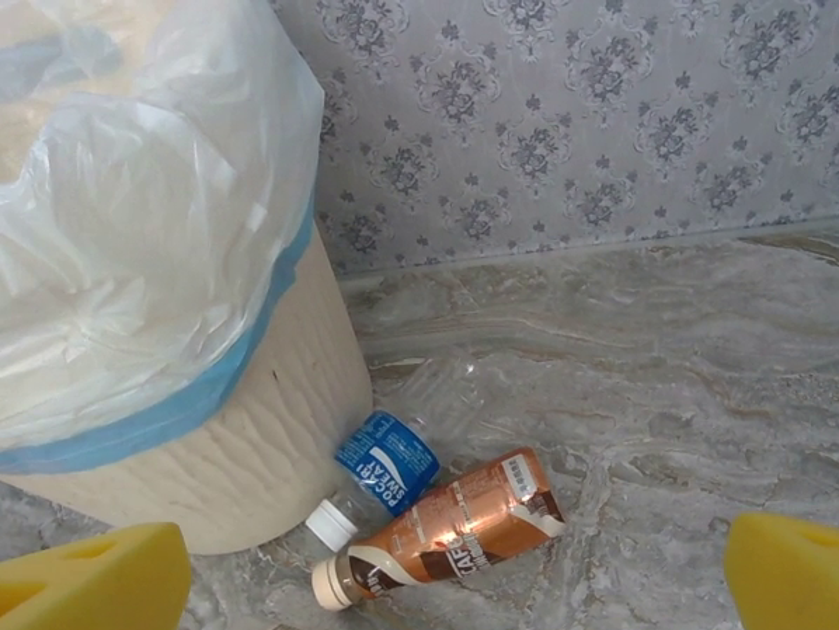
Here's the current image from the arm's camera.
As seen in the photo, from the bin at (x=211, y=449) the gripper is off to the right.
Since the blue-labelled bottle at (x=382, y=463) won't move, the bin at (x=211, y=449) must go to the right in the image to meet it.
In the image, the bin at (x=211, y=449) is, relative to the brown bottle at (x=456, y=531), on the left.
